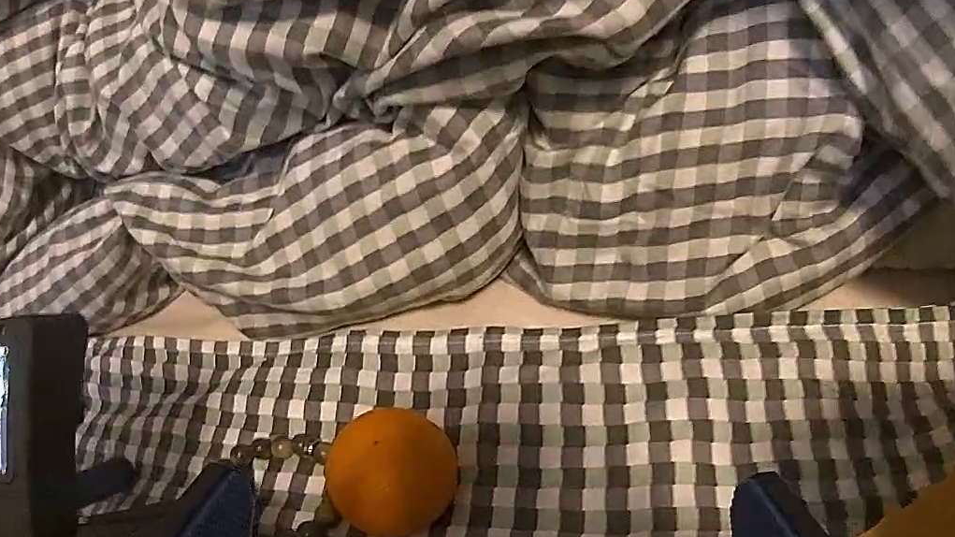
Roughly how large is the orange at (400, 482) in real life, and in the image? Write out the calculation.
True size ≈ 5.3 cm
Edge pixels: (345, 426), (437, 519)
Size in the image = √((437 − 345)² + (519 − 426)²) = 131 px
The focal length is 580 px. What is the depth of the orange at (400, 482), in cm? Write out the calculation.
Distance from the camera = focal length × true size ÷ size in the image = 580 × 5.3 ÷ 131 = 23.5 cm
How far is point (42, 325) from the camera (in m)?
0.14
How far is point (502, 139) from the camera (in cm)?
27.1
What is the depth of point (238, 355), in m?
0.32
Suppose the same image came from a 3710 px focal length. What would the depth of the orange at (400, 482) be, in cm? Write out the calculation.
Distance from the camera = focal length × true size ÷ size in the image = 3710 × 5.3 ÷ 131 = 150.1 cm
